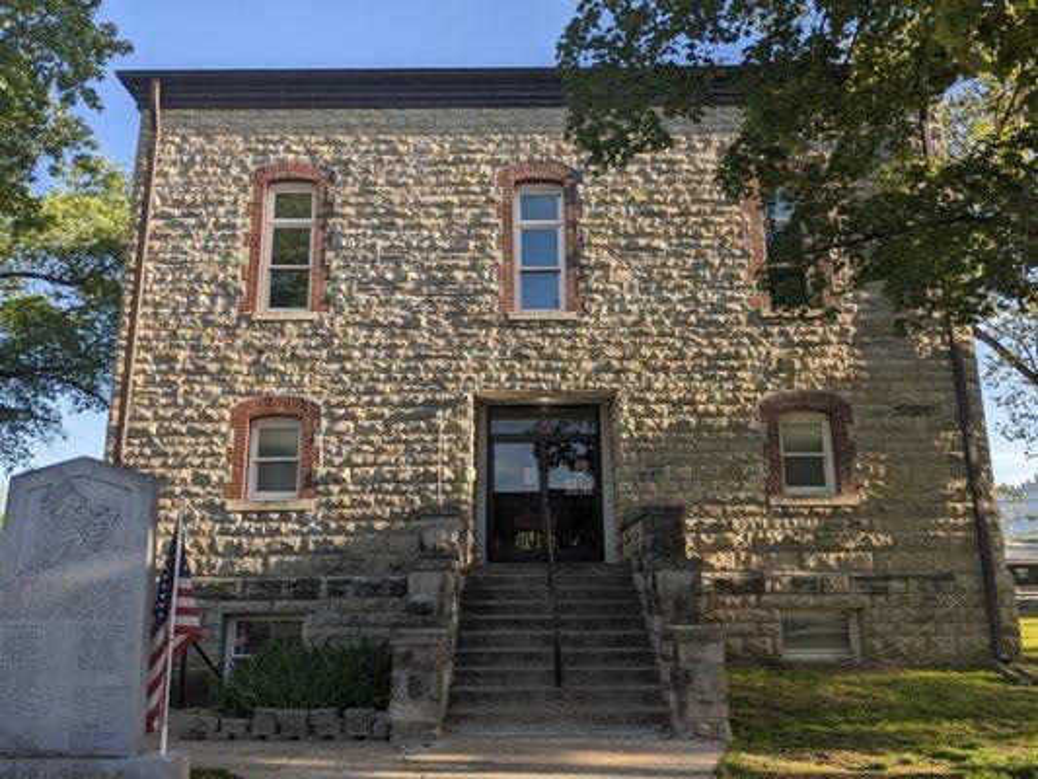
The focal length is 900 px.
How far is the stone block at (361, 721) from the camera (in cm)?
925.8
